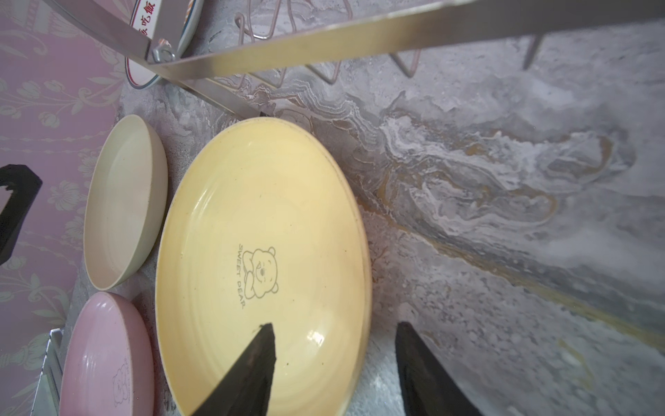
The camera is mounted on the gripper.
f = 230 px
The gripper's remaining advance to be level with the yellow plate seen at <262, 252> is 7.8 cm.
The arm's lateral step to align the jaws with the yellow plate seen at <262, 252> is 5.4 cm left.
